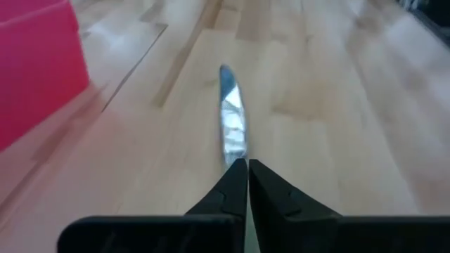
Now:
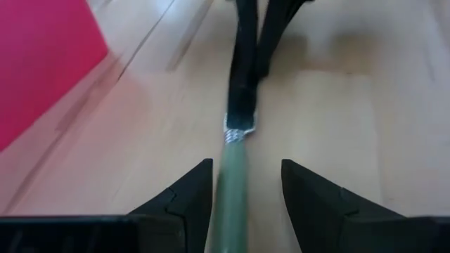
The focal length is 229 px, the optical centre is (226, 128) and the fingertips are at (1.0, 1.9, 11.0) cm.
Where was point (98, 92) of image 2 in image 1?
[82, 121]
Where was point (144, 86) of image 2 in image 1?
[131, 119]
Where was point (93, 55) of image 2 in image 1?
[75, 86]
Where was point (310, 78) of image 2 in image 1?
[279, 120]
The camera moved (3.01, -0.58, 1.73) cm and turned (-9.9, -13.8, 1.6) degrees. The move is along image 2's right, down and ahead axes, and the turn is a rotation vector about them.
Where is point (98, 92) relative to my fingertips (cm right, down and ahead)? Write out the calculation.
In image 1: (82, 121)
Lens distortion: small
Corrected for the turn = (82, 121) rotated by (9.9, 13.8, -1.6) degrees = (148, 87)
Parallax in x = 148 - 98 = 50 px
Pixels from centre = 148 - 226 = -78 px
Depth = (focal length * move right - pixels from centre * move ahead) / parallax = (229 * 3.01 - (-78) * 1.73) / 50 = (689.29 - (-134.94)) / 50 = 824.23 / 50 = 16.5 cm
Right of the camera = (x - centre x) * depth / focal length = (98 - 226) * 16.5 / 229 = -9.2 cm
Down from the camera = (y - centre y) * depth / focal length = (92 - 128) * 16.5 / 229 = -2.6 cm
From the fingertips = (right, down, depth) - fingertips = (-9.2, -2.6, 16.5) - (1.0, 1.9, 11.0) = (-10.2, -4.5, 5.5) cm
Between the fingers? no
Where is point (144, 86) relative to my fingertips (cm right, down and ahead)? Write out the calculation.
In image 1: (131, 119)
Lens distortion: small
Corrected for the turn = (131, 119) rotated by (9.9, 13.8, -1.6) degrees = (189, 82)
Parallax in x = 189 - 144 = 45 px
Pixels from centre = 189 - 226 = -37 px
Depth = (focal length * move right - pixels from centre * move ahead) / parallax = (229 * 3.01 - (-37) * 1.73) / 45 = (689.29 - (-64.01)) / 45 = 753.3 / 45 = 16.7 cm
Right of the camera = (x - centre x) * depth / focal length = (144 - 226) * 16.7 / 229 = -6.0 cm
Down from the camera = (y - centre y) * depth / focal length = (86 - 128) * 16.7 / 229 = -3.1 cm
From the fingertips = (right, down, depth) - fingertips = (-6.0, -3.1, 16.7) - (1.0, 1.9, 11.0) = (-7.0, -5.0, 5.7) cm
Between the fingers? no
